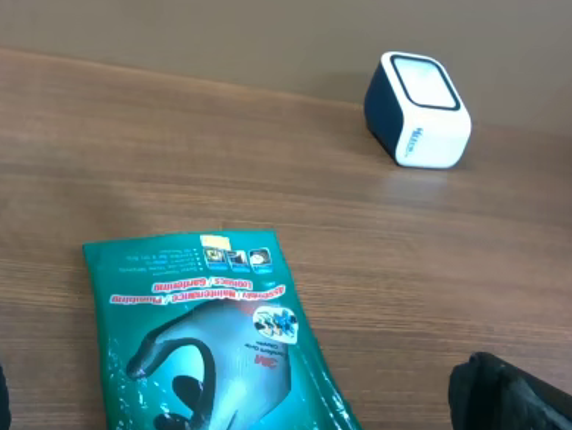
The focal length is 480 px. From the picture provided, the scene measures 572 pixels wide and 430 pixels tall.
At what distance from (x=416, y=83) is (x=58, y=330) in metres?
0.45

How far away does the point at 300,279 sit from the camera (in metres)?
0.36

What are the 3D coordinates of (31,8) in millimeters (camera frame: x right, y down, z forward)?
(-288, -235, 509)

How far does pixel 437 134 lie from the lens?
0.53 metres

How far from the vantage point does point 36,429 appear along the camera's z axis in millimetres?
223

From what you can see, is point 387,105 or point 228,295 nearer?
point 228,295

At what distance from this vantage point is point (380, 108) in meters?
0.57

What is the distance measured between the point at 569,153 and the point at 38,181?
0.70m

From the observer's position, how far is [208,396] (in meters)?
0.24

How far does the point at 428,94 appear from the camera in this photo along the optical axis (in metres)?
0.54

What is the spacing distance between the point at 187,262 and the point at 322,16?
0.40 meters

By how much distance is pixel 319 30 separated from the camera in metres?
0.59

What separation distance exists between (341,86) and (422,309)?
0.37 m

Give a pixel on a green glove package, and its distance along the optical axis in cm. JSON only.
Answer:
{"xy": [205, 348], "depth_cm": 26.6}

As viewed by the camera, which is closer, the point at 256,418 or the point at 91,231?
the point at 256,418

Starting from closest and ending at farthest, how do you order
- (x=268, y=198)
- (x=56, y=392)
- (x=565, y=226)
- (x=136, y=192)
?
(x=56, y=392) → (x=136, y=192) → (x=268, y=198) → (x=565, y=226)

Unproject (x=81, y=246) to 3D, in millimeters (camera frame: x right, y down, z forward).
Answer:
(-144, 22, 324)

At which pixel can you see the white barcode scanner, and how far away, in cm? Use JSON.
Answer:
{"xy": [421, 109], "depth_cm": 52.4}

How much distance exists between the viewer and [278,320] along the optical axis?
30.4cm
